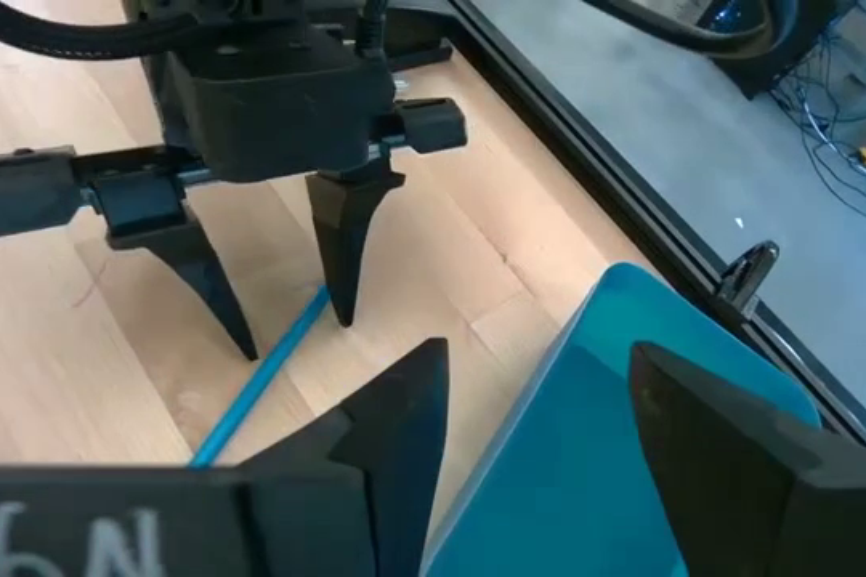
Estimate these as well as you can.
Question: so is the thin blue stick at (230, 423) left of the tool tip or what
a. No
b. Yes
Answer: b.

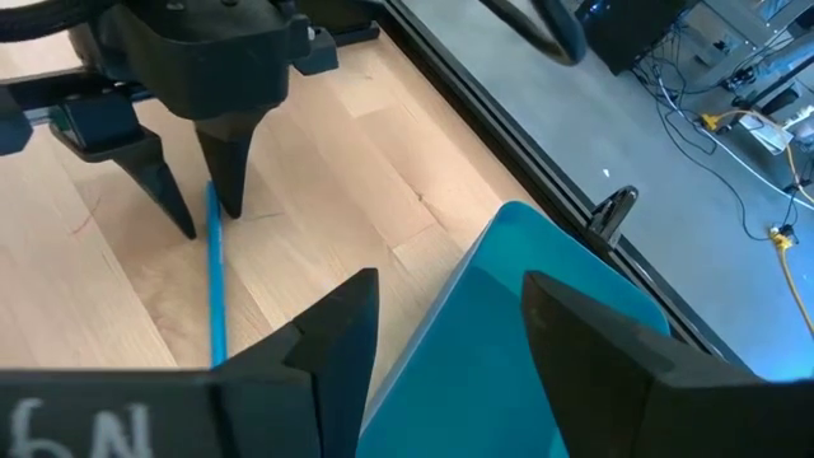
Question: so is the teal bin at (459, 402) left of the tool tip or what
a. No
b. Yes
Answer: a.

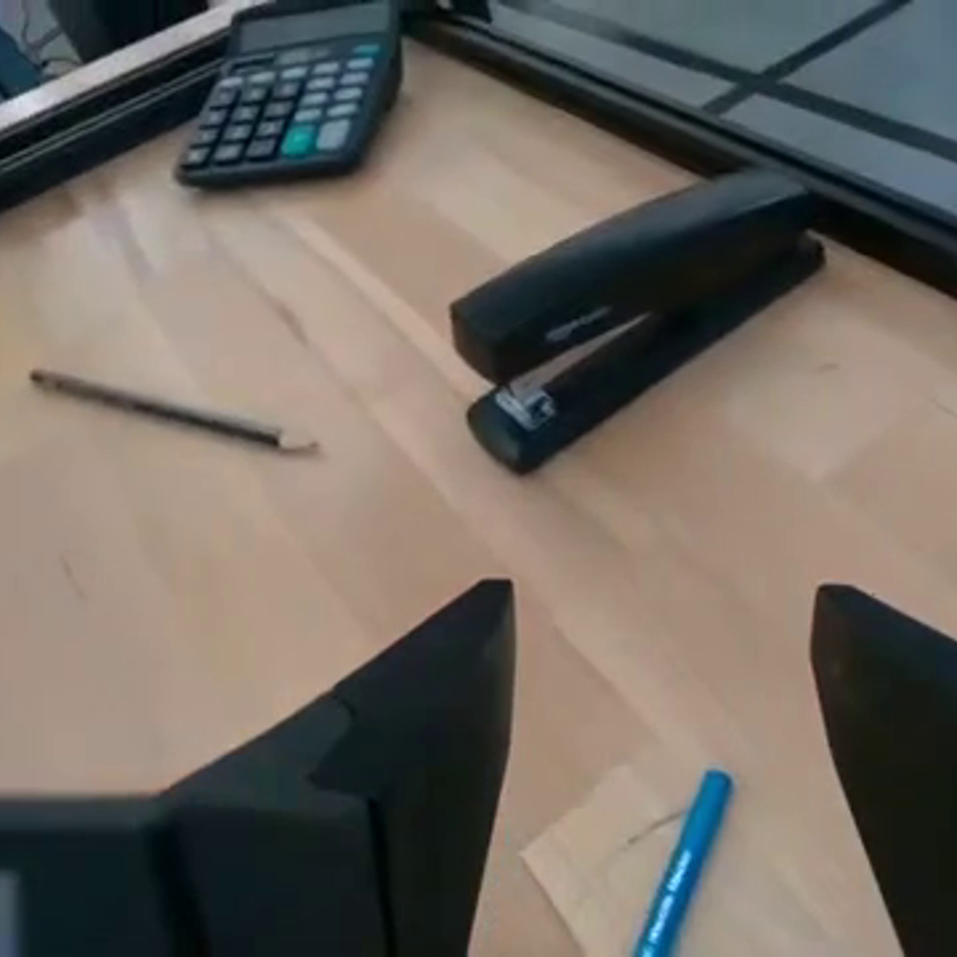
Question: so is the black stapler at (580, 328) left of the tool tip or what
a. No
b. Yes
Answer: b.

